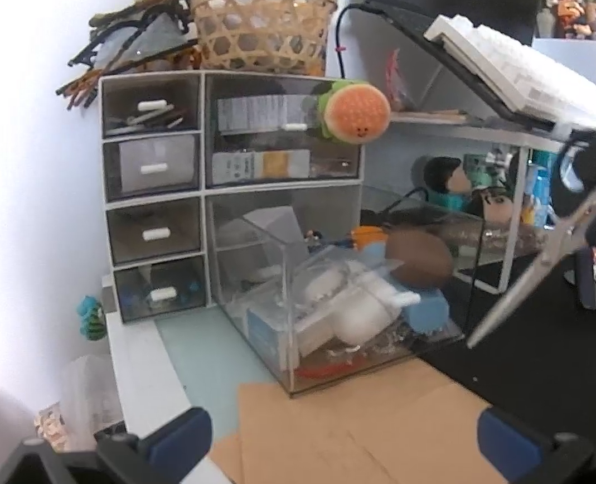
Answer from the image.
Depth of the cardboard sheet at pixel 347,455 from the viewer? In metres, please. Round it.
approximately 0.17 m
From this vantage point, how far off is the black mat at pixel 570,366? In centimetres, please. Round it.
approximately 23 cm
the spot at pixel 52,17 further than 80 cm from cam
no
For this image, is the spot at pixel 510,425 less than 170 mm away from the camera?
yes
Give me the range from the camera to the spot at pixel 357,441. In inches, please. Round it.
approximately 7 in
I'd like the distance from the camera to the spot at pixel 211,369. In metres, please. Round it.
approximately 0.24 m
